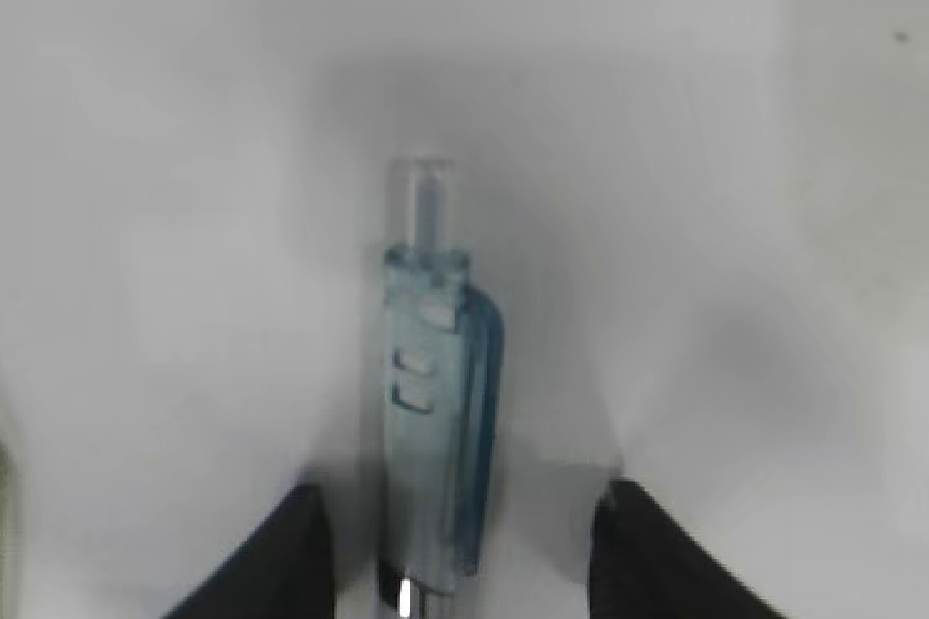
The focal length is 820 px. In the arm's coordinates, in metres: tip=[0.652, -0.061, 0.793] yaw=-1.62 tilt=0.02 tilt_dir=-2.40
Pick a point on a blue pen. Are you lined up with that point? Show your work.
Blue pen: pixel (424, 519)
Going straight down, the gripper lands at: (455, 507)
Offset right in the picture ≈ -0.004 m
Offset up in the picture ≈ 0.005 m
Picture right, in the arm's axes = (cos(yaw), sin(yaw)) = (cos(-1.62), sin(-1.62)) = (-0.049, -0.999)
Picture up, in the arm's axes = (-sin(yaw), cos(yaw)) = (0.999, -0.049)
Move = offset right × picture right + offset up × picture up = -0.004 × (-0.049, -0.999) + 0.005 × (0.999, -0.049) = (0.005, 0.004) m
Goal = tip + move = (0.652, -0.061) + (0.005, 0.004) = (0.657, -0.057) m
Distance to move = √(0.005² + 0.004²) = 0.006 m
Lined up (within 0.02 m)? 0.006 < 0.02, so yes
